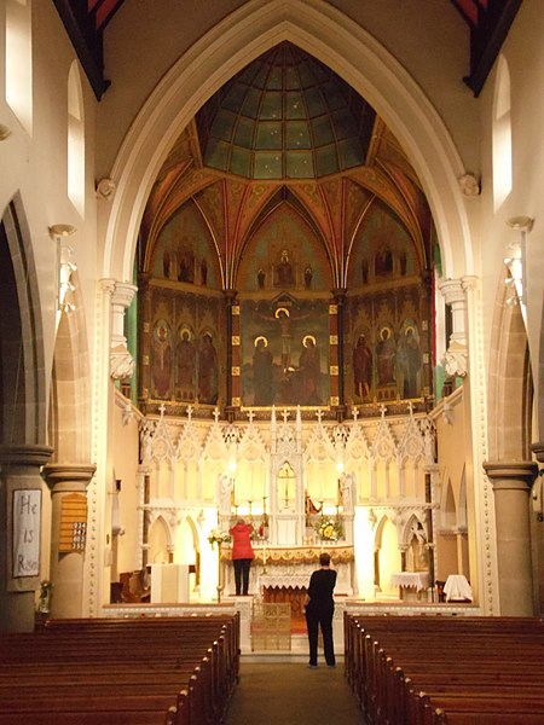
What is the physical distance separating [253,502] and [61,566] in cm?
882

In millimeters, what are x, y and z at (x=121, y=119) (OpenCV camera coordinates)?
(-2299, -3720, 16297)

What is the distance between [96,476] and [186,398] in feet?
28.8

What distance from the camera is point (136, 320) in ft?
75.6

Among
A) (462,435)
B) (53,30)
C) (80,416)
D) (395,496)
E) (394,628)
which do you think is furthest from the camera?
(395,496)

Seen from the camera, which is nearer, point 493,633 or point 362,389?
point 493,633

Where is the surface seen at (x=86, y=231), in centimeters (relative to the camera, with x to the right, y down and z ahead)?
(-266, -188, 1529)

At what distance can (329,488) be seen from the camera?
76.9ft

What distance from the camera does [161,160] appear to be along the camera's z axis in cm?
1666

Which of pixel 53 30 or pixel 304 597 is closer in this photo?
pixel 53 30

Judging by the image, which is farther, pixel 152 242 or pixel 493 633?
pixel 152 242

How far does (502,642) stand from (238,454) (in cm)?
1446

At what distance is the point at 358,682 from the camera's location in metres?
11.1

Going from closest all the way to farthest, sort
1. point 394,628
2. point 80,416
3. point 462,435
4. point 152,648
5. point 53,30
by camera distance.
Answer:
1. point 152,648
2. point 394,628
3. point 53,30
4. point 80,416
5. point 462,435

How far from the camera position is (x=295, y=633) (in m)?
16.8

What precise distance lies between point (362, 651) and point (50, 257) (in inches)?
229

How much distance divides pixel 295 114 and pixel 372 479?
27.0 feet

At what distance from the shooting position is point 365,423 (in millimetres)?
24062

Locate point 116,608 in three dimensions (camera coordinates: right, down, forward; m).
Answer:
(-2.20, 3.48, 15.09)

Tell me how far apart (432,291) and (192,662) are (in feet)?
54.1

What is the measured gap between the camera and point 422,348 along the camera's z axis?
77.3 ft

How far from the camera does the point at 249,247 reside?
25.6 m

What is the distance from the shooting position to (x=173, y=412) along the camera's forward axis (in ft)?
77.2
